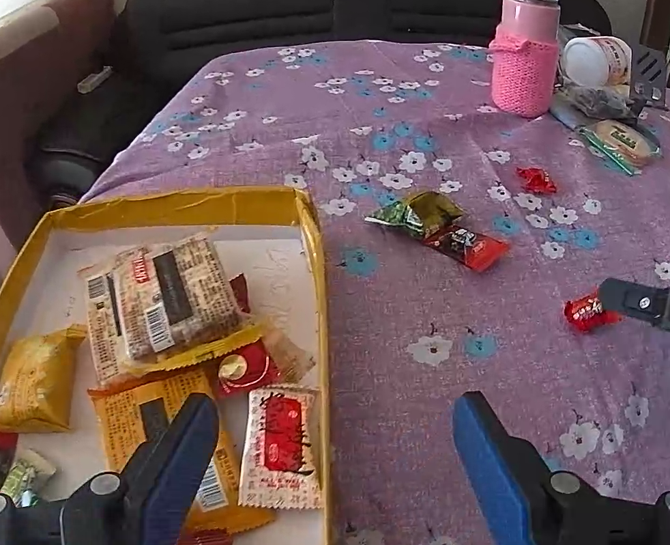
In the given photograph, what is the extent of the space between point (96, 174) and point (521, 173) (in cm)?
117.8

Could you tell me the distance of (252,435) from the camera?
0.198 meters

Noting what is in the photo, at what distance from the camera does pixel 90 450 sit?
200 mm

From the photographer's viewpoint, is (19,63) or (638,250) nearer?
(638,250)

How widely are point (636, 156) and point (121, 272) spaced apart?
0.514 meters

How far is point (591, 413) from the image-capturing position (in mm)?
211

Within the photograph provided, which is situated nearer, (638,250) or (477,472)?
(477,472)

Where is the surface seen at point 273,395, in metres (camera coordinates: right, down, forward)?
(-0.033, 0.066, 0.218)

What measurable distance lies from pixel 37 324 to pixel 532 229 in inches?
15.60

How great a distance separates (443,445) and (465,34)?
1.484 meters

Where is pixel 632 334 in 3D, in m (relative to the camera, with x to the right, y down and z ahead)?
(0.213, 0.043, 0.245)

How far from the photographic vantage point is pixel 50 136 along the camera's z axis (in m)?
1.076

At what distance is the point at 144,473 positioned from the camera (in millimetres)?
77

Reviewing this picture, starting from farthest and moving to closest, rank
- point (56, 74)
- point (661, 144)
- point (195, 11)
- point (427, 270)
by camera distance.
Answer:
point (195, 11) → point (56, 74) → point (661, 144) → point (427, 270)

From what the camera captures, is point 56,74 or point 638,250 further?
point 56,74

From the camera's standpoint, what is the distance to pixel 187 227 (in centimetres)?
31.6

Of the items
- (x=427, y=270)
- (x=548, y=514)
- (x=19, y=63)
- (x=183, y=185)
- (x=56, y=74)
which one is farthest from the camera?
(x=56, y=74)

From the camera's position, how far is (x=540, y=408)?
21.9cm

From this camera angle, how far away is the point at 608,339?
245mm

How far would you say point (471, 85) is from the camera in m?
0.518

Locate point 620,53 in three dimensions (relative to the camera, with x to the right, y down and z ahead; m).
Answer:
(0.438, -0.343, 0.473)

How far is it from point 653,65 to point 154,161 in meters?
0.618

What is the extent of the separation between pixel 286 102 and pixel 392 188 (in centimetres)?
22.4
